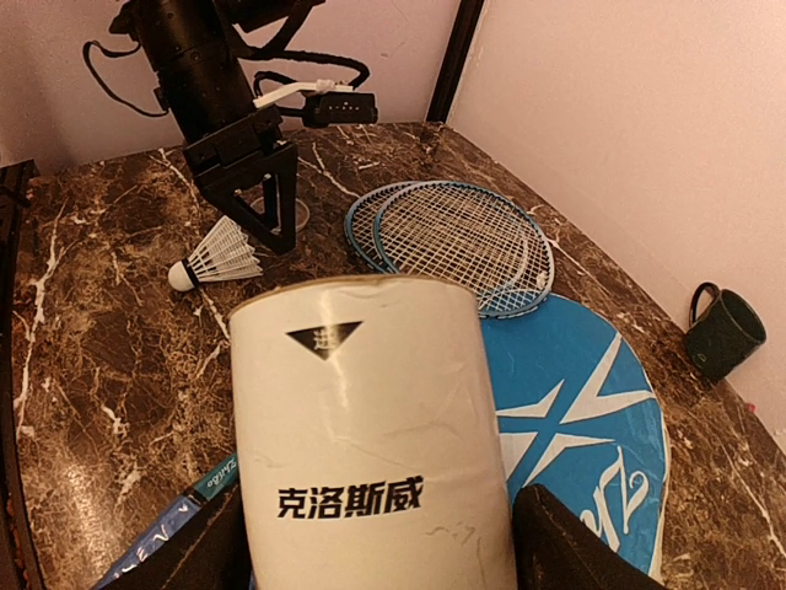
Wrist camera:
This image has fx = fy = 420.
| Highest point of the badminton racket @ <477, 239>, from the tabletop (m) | 0.020 |
